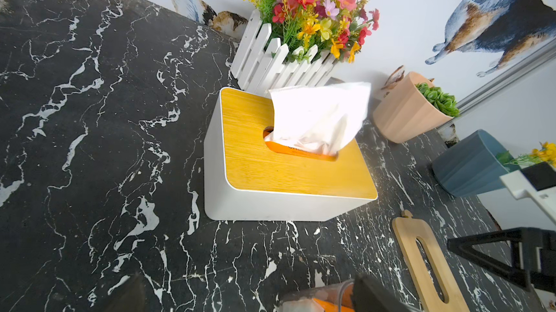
fingertip-to-tissue box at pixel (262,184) distance	12.1 cm.
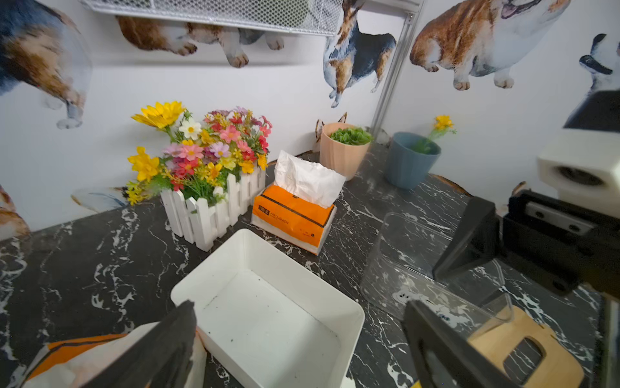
fingertip-to-tissue pack distance	32.5 cm.
